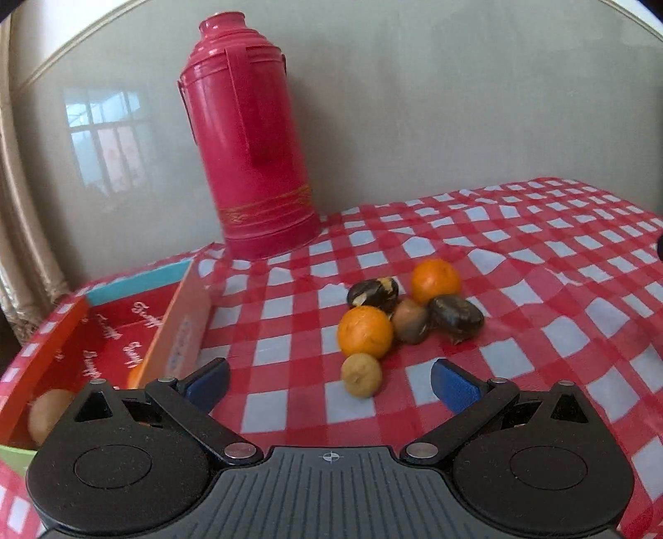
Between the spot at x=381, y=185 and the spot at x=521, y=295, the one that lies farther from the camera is the spot at x=381, y=185.
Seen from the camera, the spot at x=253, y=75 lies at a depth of 30 cm.
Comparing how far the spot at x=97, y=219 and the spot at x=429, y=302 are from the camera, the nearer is the spot at x=429, y=302.
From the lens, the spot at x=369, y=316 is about 20 cm away.
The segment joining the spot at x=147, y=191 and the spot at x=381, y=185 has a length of 43 cm.
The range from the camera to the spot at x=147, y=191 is 49 cm.
